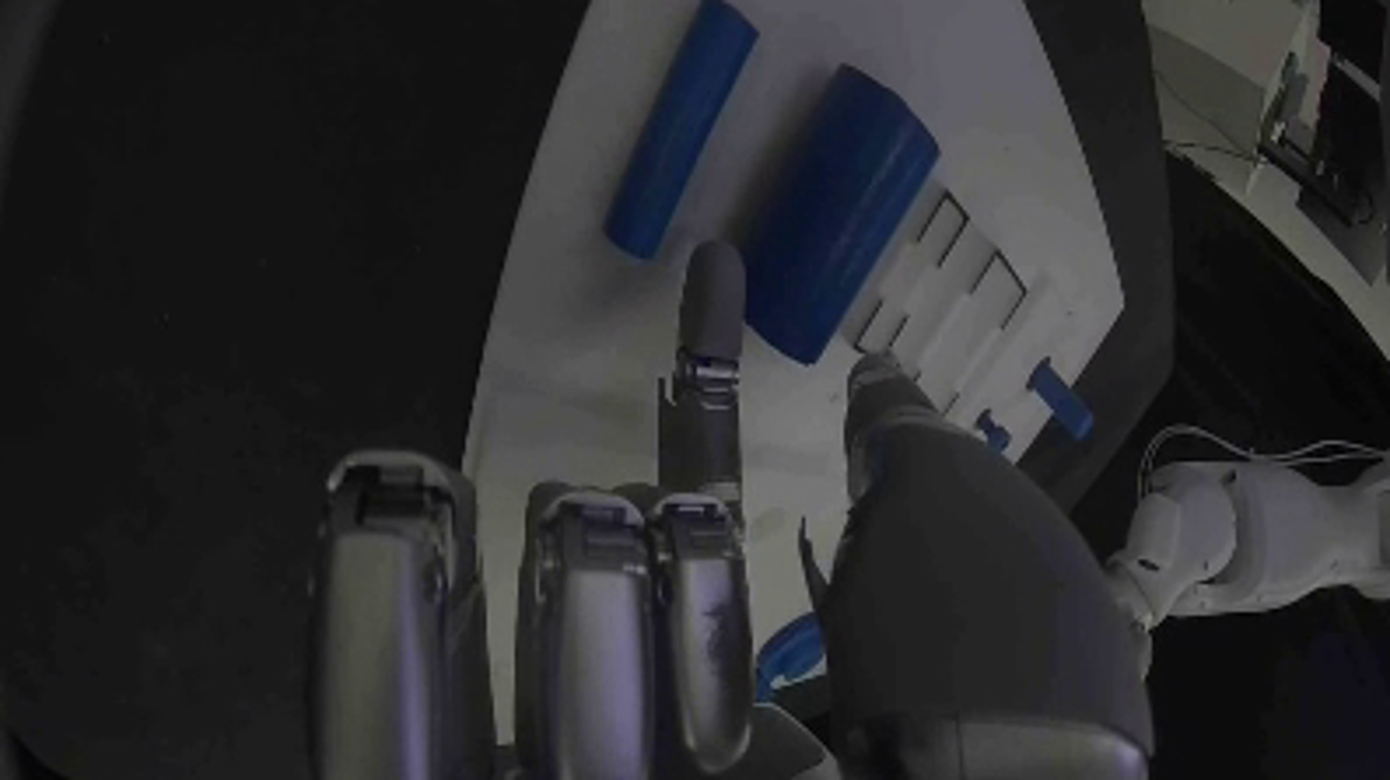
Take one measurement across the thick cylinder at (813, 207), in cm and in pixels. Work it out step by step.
Actual span ≈ 3.1 cm
Edge pixels: (775, 184), (883, 249)
Span in pixels = √((883 − 775)² + (249 − 184)²) = 126 px
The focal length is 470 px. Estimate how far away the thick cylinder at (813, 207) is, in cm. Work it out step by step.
Depth = focal length × actual span / span in pixels = 470 × 3.1 / 126 = 11.6 cm
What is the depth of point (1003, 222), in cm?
18.2
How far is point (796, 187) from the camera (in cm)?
11.4
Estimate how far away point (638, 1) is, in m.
0.088
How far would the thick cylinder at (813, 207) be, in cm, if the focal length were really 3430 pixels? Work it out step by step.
Depth = focal length × actual span / span in pixels = 3430 × 3.1 / 126 = 84.4 cm
